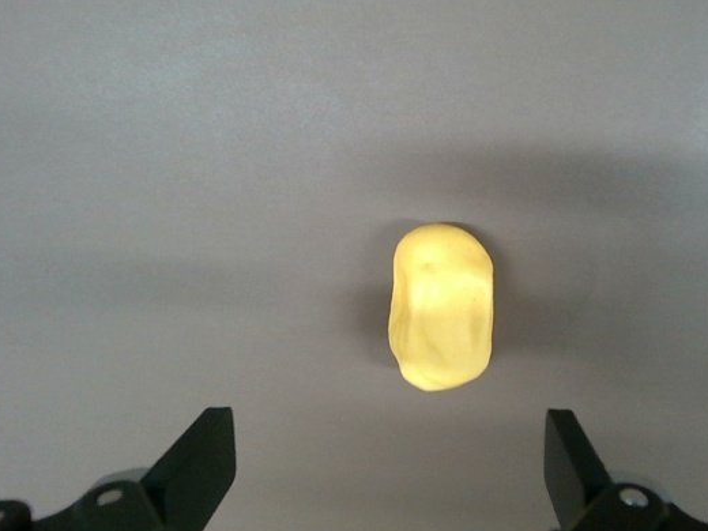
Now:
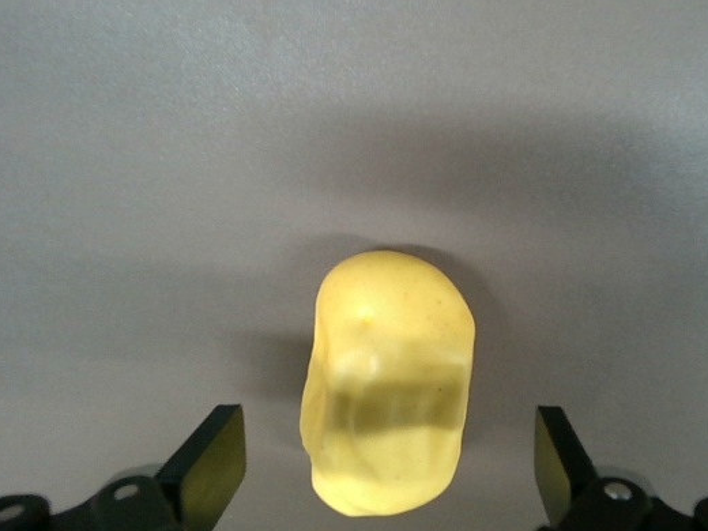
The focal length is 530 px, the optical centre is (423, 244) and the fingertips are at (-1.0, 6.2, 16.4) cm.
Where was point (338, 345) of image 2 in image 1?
[412, 278]
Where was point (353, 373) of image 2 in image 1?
[423, 295]
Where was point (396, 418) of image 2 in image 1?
[450, 321]
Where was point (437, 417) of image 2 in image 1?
[475, 318]
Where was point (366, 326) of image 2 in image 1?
[432, 268]
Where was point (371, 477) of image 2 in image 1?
[438, 357]
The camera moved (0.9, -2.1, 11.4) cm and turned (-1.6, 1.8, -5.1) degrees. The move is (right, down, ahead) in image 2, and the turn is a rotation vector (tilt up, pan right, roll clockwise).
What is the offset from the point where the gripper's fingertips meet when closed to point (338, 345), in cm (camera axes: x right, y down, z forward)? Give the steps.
Same point in image 1: (412, 278)
Lens distortion: small
Corrected for the turn = (412, 278) rotated by (1.6, -1.8, 5.1) degrees = (393, 261)
Parallax in y = 261 - 345 = -84 px
Pixels from centre = 261 - 244 = 17 px
Depth = (focal length * move down - pixels from centre * move ahead) / parallax = (530 * (-2.1) - 17 * 11.4) / (-84) = (-1113 - 193.8) / (-84) = -1306.8 / (-84) = 15.6 cm
Right of the camera = (x - centre x) * depth / focal length = (338 - 423) * 15.6 / 530 = -2.5 cm
Down from the camera = (y - centre y) * depth / focal length = (345 - 244) * 15.6 / 530 = 3.0 cm
From the fingertips = (right, down, depth) - fingertips = (-2.5, 3.0, 15.6) - (-1.0, 6.2, 16.4) = (-1.5, -3.2, -0.8) cm
Between the fingers? no
